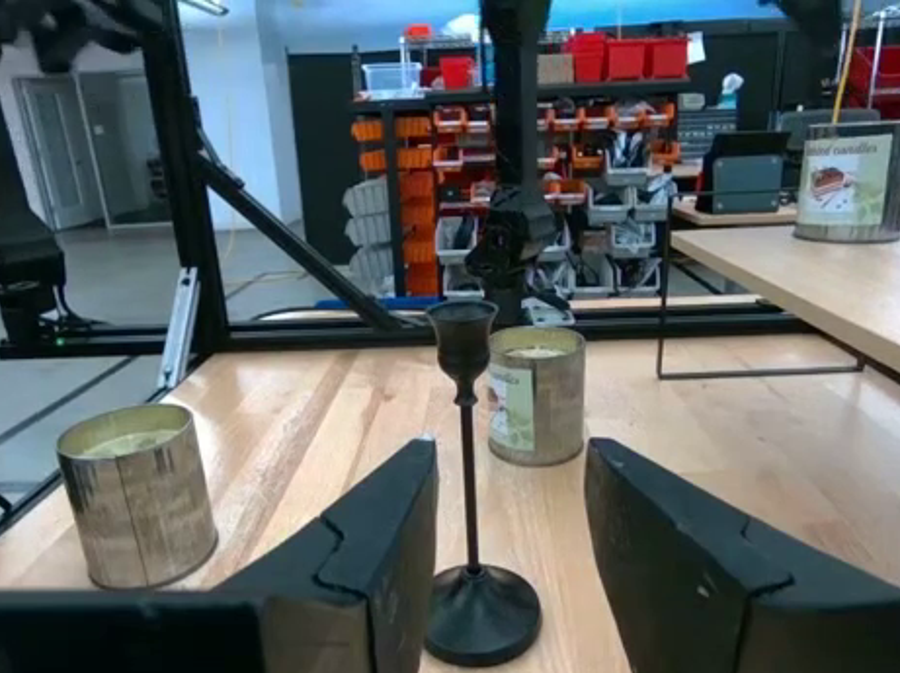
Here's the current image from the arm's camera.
**How far should the end effector advance along its axis to be level with the black candle holder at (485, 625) in cm? Digits only.**
15.0

**Please tell me how far I should go up or down in the gripper's frame to center on the black candle holder. Use cm. Digits only. Count up as positive.**
-18.0

